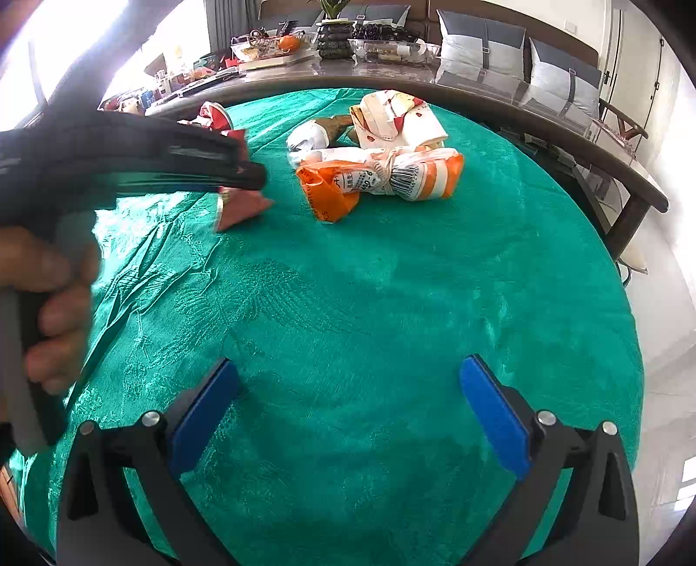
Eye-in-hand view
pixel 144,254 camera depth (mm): 154
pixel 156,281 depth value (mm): 140
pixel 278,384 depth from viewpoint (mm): 107
